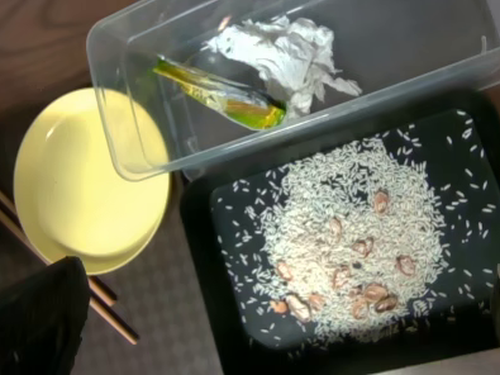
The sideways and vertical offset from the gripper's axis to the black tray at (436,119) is 5.0 inches to the right and 2.1 inches down.
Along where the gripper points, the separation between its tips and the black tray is 10.0 inches.
